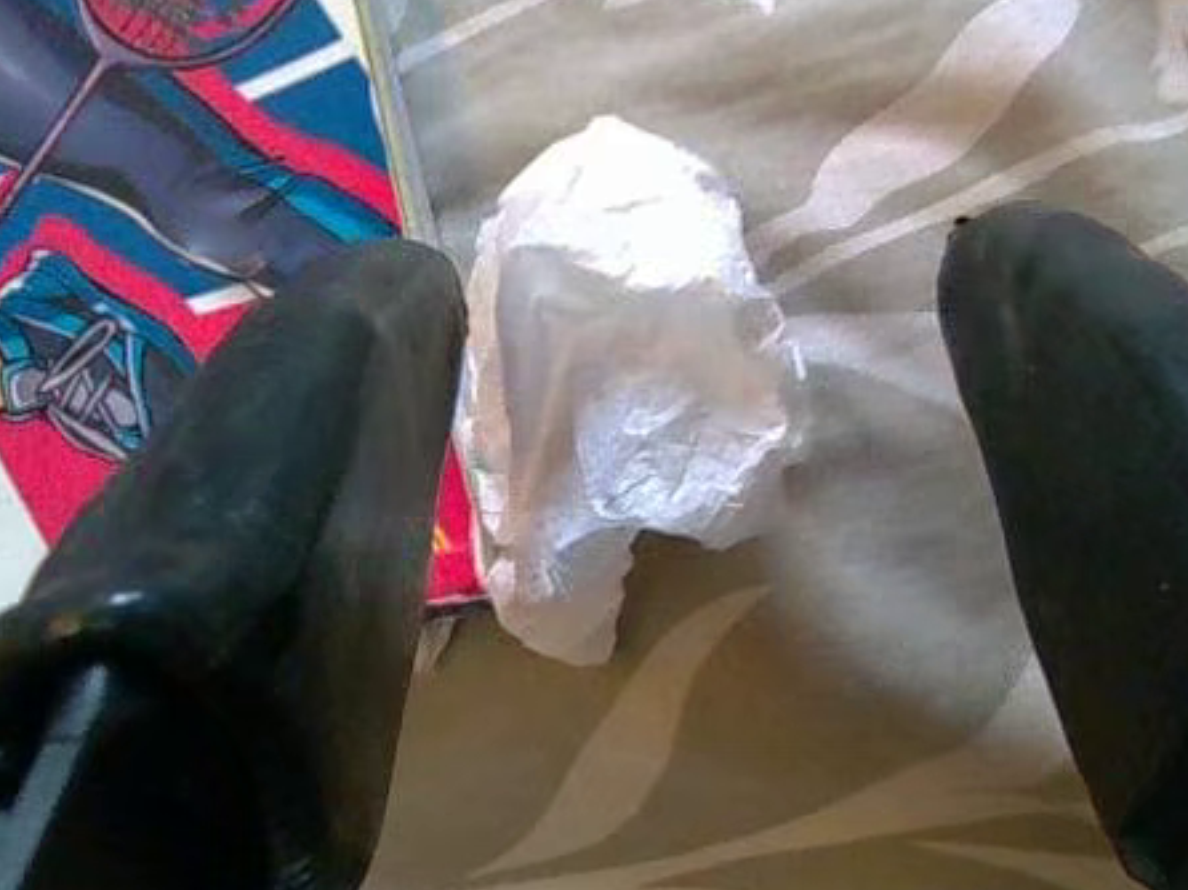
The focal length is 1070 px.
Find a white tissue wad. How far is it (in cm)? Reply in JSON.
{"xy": [632, 366], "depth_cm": 10.2}
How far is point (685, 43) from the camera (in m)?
0.135
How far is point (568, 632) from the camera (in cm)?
12.2
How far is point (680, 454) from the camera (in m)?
0.102
